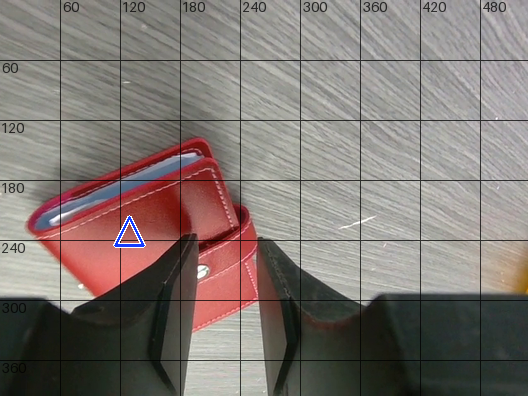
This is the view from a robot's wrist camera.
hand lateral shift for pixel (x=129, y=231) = 0.037m to the left.
